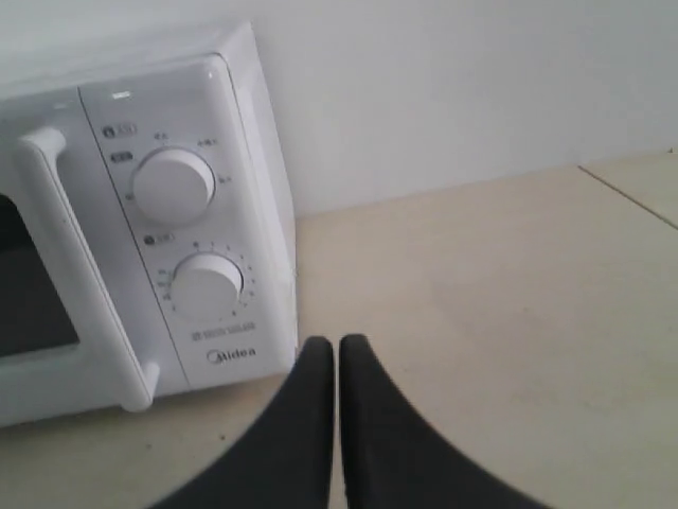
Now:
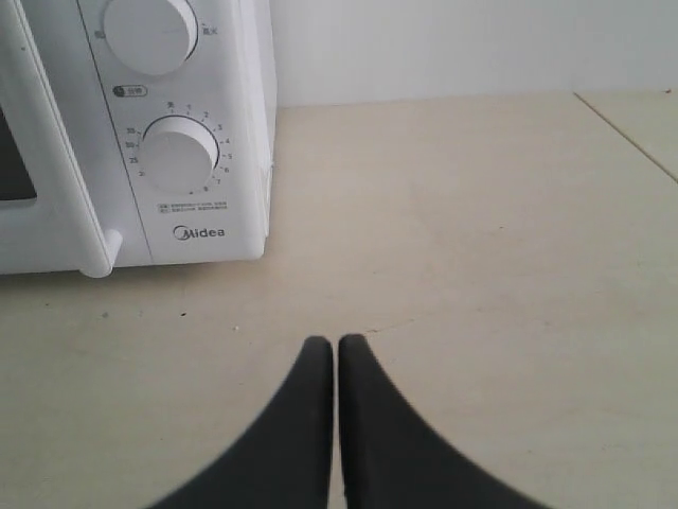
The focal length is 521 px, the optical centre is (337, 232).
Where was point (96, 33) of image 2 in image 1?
[127, 196]
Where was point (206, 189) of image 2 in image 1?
[234, 313]
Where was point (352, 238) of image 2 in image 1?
[378, 339]
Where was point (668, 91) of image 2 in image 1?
[671, 151]
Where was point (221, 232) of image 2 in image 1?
[252, 351]
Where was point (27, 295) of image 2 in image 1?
[75, 434]
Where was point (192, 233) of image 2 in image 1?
[224, 356]
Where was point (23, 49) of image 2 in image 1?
[65, 221]
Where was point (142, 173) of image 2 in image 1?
[174, 308]
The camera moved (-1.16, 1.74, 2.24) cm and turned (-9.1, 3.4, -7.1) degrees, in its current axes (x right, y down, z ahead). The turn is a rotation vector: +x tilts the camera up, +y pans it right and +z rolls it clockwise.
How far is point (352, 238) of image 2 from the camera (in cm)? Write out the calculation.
Same point in image 1: (378, 339)
Lens distortion: small
Corrected for the turn = (378, 339) rotated by (9.1, -3.4, 7.1) degrees = (338, 257)
Disparity in y = 257 - 238 = 19 px
Pixels from centre = 257 - 232 = 25 px
Depth = (focal length * move down - pixels from centre * move ahead) / disparity = (521 * 1.74 - 25 * 2.24) / 19 = (906.54 - 56) / 19 = 850.54 / 19 = 44.8 cm
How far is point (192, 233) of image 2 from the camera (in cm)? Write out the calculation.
Same point in image 1: (224, 356)
Lens distortion: small
Corrected for the turn = (224, 356) rotated by (9.1, -3.4, 7.1) degrees = (185, 256)
Disparity in y = 256 - 233 = 23 px
Pixels from centre = 256 - 232 = 24 px
Depth = (focal length * move down - pixels from centre * move ahead) / disparity = (521 * 1.74 - 24 * 2.24) / 23 = (906.54 - 53.76) / 23 = 852.78 / 23 = 37.1 cm
